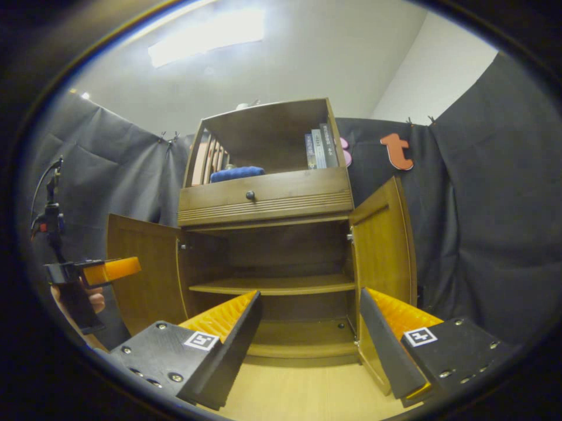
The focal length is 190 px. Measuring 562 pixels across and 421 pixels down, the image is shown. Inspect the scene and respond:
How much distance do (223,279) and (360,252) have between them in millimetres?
611

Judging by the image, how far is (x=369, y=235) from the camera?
0.348 meters

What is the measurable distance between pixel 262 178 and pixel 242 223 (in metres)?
0.166

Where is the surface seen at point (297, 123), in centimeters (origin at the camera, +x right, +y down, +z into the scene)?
(7.0, -50.0, 84.8)

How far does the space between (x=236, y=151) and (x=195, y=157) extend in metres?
0.403

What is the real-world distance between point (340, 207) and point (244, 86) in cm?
211.7

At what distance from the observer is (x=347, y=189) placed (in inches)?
19.74

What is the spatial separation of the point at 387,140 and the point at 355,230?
88.7cm

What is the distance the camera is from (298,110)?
30.21 inches

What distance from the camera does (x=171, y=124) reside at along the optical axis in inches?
78.77

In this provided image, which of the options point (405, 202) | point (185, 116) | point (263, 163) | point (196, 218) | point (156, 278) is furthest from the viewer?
point (185, 116)

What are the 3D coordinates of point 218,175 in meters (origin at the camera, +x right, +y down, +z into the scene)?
(-0.218, -0.138, 0.615)

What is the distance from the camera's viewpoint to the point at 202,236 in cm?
71.8

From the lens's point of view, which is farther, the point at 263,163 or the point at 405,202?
the point at 263,163

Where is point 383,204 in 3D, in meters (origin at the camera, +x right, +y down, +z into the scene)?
(0.161, -0.012, 0.266)

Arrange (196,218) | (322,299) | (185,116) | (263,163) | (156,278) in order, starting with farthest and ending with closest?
(185,116) > (263,163) > (322,299) > (196,218) > (156,278)

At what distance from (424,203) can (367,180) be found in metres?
0.361

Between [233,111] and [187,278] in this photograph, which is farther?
[233,111]

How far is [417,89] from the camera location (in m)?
1.053

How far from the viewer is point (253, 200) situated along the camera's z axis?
54.6 centimetres

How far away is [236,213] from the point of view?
1.778 feet

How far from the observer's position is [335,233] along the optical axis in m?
0.847

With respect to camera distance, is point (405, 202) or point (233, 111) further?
point (233, 111)
